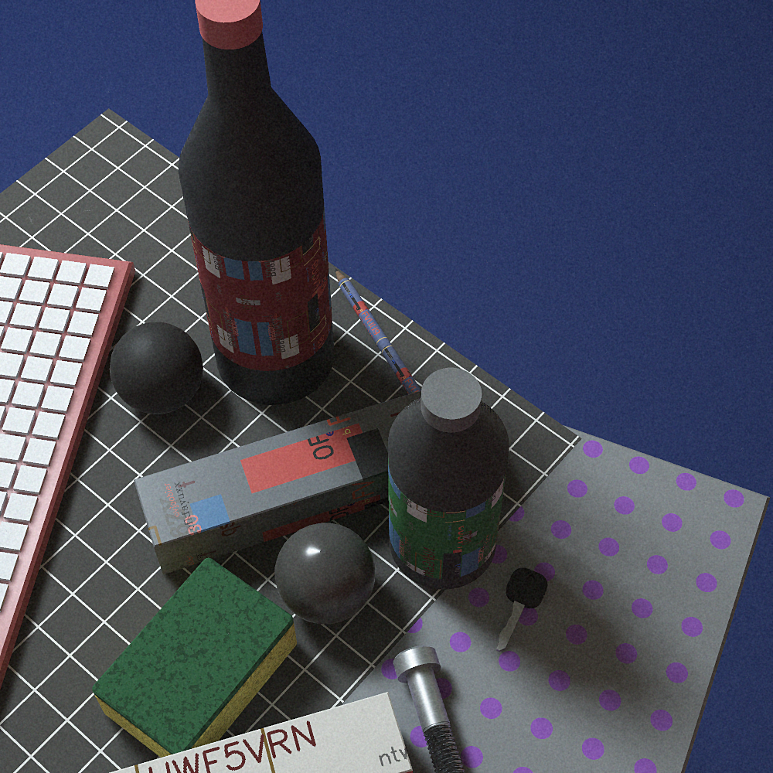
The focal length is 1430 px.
What is the depth value of the spot at pixel (228, 147)? Reply in plain English.
Answer:
I'd say 718 mm.
Looking at this photo, what's the depth of the pen near (377, 334)? Reply in plain English.
Answer:
It's about 916 mm away.
Let me know whether the spot at pixel (324, 622) is farther from the camera than 1400 mm.
Answer:
no
